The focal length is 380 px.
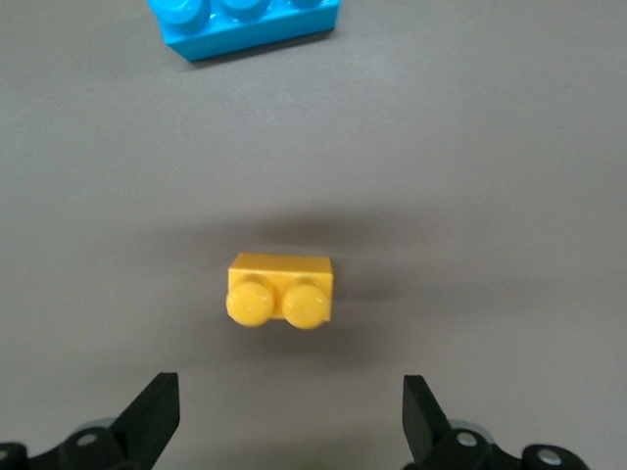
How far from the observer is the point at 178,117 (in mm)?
236

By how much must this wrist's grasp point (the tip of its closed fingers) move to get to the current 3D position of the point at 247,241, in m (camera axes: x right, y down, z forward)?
(-0.036, -0.061, 0.092)

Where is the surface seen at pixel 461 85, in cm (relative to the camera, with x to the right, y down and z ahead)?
(9.1, -9.7, 23.7)

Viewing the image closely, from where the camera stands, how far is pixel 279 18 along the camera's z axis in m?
0.192

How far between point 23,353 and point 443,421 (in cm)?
29.3

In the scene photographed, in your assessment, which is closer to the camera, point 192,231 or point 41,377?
point 192,231

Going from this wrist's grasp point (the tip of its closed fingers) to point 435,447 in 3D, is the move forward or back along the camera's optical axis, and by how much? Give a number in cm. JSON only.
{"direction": "back", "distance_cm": 6.1}

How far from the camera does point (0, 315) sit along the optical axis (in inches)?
10.31

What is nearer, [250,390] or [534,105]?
[534,105]

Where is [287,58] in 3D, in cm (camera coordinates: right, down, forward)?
(-1.8, -11.0, 23.0)

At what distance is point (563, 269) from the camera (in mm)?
269

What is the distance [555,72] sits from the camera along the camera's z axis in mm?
237

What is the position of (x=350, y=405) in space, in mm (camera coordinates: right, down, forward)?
(26, 127, 289)

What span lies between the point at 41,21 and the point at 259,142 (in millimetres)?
142

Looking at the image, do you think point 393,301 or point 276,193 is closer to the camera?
point 276,193

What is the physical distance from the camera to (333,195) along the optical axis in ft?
0.822

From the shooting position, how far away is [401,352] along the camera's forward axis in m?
0.279

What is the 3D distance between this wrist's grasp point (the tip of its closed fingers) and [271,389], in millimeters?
131

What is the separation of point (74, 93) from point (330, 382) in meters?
0.258

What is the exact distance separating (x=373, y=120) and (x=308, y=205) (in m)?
0.068

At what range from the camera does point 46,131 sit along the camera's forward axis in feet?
0.770

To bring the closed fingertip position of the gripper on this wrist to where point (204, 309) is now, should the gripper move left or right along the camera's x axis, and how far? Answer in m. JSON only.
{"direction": "left", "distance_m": 0.069}

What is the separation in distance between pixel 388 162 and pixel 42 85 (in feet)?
0.716

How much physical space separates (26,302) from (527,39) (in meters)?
0.371

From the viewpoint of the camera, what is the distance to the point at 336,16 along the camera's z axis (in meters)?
0.205
